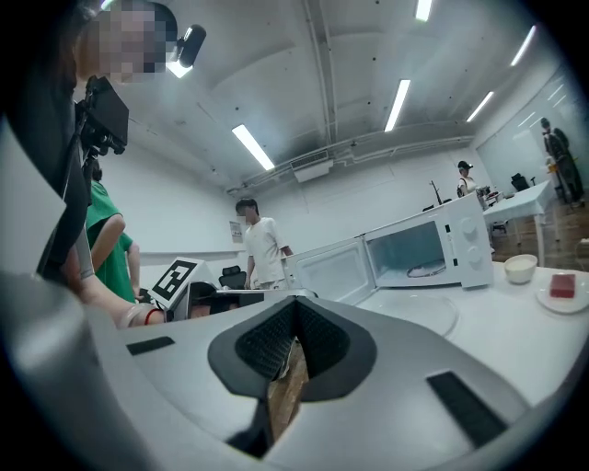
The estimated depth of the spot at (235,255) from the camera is 9.9 feet.
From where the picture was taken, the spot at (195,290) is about 0.4 feet away.
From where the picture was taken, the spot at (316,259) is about 1.5 feet away.
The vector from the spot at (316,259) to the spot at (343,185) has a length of 11.4 feet.
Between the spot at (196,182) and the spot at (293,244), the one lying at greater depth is the spot at (293,244).
